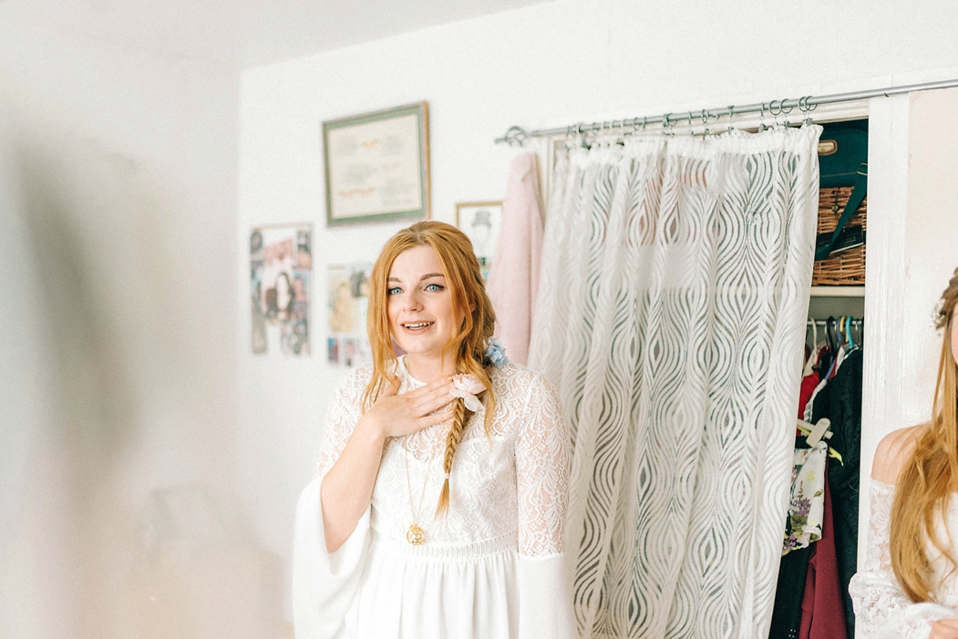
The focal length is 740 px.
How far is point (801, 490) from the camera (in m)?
1.422
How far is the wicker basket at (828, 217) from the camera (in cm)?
146.4
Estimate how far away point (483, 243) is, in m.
1.806
